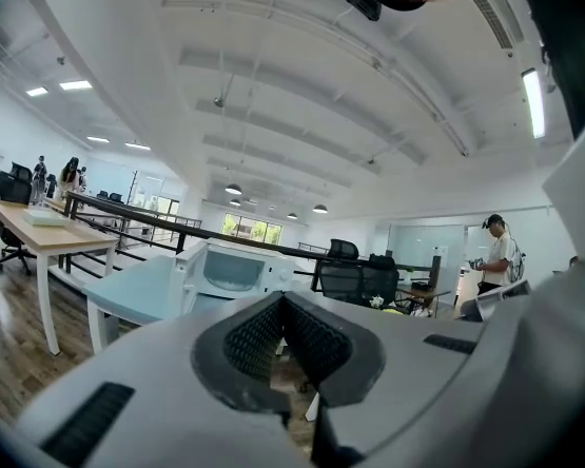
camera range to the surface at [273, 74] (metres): 1.9
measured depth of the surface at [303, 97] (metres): 2.2
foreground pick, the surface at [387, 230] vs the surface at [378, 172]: surface at [378, 172]
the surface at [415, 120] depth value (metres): 2.2
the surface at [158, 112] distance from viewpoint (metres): 2.0
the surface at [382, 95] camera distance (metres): 2.0
